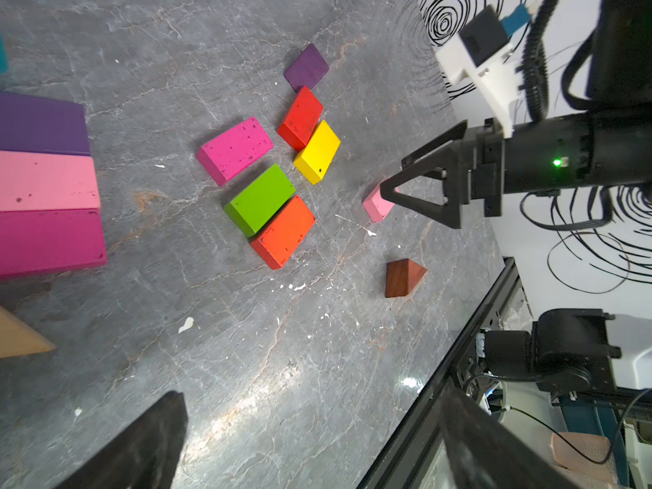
tool tip to the magenta brick at <242, 145>: 19 cm
the green block at <253, 208> left-right offset: Left 5 cm
the green block at <253, 208> depth estimate: 22 cm
